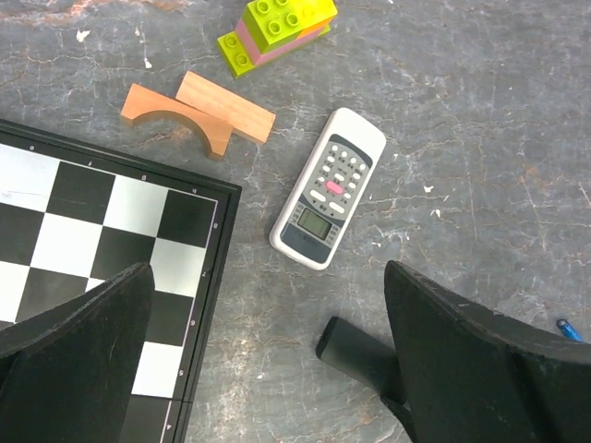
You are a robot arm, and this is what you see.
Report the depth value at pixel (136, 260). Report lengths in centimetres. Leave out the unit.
26.5
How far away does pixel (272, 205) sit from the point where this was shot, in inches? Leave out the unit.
12.8
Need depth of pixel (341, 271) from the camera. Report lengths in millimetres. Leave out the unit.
346
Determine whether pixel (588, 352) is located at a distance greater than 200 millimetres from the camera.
nope
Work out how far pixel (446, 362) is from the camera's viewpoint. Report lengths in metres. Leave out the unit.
0.099
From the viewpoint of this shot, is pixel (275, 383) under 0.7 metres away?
yep
